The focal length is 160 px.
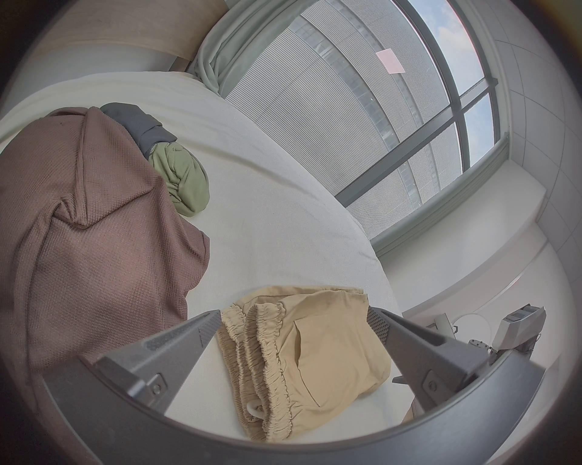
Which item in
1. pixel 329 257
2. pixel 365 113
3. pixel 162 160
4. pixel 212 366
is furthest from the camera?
pixel 365 113

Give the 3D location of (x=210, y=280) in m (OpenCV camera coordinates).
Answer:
(-0.103, 0.061, 0.182)

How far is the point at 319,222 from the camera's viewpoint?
1.963 feet

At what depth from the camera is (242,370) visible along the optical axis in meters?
0.12

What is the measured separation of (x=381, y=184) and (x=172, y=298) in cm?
168.6

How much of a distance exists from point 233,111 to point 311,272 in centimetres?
86.3

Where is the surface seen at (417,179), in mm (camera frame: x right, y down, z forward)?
(1369, -574, 1363)

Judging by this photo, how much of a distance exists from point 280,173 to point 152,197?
500 millimetres

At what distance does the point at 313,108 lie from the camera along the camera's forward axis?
94.8 centimetres

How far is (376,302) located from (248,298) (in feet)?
2.00

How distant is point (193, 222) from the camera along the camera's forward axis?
207 millimetres

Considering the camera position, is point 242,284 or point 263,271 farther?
point 263,271

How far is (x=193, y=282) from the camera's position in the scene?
5.88 inches

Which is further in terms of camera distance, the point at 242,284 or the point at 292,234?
the point at 292,234

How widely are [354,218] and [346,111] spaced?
97.4 centimetres

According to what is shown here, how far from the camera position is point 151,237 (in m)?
0.13

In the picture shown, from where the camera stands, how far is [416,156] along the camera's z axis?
1177 millimetres

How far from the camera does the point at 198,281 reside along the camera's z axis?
158mm

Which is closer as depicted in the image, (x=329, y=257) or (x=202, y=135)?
(x=202, y=135)

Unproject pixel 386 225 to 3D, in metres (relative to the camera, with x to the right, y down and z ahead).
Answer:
(1.180, -0.082, 1.763)

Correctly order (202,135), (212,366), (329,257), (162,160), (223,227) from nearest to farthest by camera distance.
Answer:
(212,366), (162,160), (223,227), (202,135), (329,257)

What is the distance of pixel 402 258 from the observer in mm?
1708

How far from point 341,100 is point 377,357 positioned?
1443 mm
